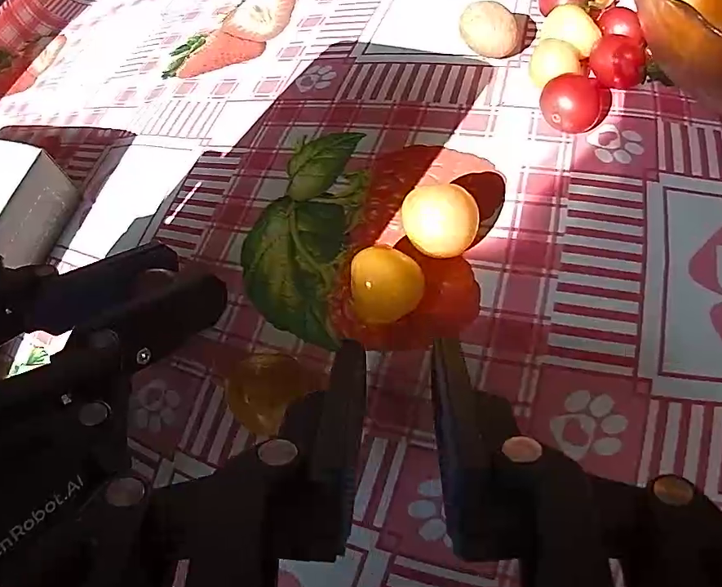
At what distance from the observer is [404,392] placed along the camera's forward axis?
133 mm

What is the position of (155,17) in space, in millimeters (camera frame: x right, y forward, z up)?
(-154, 303, 194)

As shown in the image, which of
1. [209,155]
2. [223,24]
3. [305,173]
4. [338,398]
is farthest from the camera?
[223,24]

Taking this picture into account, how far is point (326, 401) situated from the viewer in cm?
9.4

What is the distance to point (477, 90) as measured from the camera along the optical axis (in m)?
0.175

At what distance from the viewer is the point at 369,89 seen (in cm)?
19.3

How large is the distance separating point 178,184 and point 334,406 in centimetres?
14.6

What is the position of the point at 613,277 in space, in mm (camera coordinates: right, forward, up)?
(70, 128, 3)

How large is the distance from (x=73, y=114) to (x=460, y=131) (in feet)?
0.818

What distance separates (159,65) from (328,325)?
0.698ft

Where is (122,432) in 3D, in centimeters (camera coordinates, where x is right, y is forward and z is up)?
(-5.4, 10.2, -3.3)

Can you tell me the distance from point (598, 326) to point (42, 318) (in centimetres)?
16.4

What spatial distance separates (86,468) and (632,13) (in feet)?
0.726

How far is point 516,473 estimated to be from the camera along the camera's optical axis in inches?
2.84

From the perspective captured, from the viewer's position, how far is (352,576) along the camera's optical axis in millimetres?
114

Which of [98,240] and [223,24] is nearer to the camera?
[98,240]

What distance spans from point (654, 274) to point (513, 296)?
0.137ft

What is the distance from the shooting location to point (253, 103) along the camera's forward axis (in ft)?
0.693

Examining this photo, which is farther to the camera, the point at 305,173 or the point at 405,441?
the point at 305,173

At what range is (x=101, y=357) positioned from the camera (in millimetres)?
110

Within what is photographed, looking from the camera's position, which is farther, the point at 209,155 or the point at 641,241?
the point at 209,155

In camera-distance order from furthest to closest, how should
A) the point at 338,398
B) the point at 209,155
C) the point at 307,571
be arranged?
the point at 209,155, the point at 307,571, the point at 338,398

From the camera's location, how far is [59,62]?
330 mm
